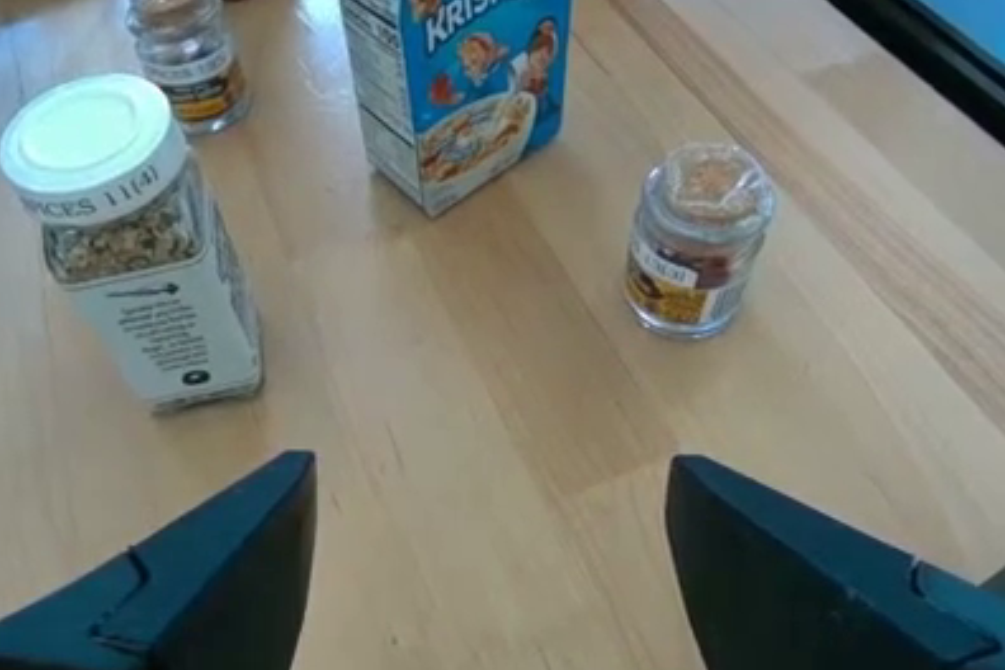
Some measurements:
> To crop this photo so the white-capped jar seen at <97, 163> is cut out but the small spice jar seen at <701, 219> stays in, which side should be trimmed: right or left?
Left
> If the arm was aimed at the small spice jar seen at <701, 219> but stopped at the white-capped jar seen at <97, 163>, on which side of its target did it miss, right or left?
Left
